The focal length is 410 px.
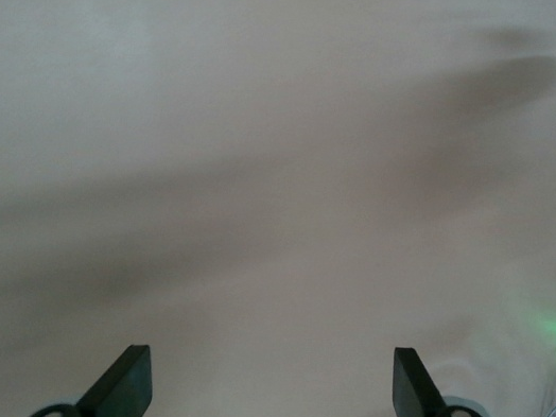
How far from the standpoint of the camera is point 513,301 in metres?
0.818

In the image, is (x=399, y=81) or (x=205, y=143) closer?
(x=205, y=143)

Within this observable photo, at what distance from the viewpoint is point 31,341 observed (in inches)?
20.11

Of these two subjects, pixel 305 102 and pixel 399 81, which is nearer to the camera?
pixel 305 102

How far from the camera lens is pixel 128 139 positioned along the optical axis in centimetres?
49.3

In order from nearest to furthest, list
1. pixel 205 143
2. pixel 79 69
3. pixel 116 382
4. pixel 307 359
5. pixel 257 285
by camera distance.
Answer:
1. pixel 116 382
2. pixel 79 69
3. pixel 205 143
4. pixel 257 285
5. pixel 307 359

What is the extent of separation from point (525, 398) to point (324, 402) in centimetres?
54.4

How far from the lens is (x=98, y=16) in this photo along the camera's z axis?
0.452m

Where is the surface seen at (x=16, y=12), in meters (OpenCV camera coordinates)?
(-0.267, -0.201, 0.427)

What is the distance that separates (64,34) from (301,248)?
1.306 feet

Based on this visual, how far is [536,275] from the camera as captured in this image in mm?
825

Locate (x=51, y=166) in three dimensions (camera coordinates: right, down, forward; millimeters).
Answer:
(-254, -48, 472)

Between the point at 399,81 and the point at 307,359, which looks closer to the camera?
the point at 399,81

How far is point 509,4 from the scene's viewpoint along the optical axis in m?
0.640

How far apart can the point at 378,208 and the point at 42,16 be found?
0.496 m

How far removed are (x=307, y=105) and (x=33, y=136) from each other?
12.97 inches

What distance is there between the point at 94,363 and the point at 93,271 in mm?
126

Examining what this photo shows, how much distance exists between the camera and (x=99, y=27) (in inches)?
17.90

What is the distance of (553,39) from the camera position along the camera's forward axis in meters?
0.690

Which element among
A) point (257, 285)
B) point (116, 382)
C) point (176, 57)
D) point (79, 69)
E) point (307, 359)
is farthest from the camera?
point (307, 359)

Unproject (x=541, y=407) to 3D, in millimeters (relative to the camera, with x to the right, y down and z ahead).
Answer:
(626, 474, 946)

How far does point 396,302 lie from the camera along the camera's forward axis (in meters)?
0.703

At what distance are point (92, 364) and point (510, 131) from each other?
0.753 metres
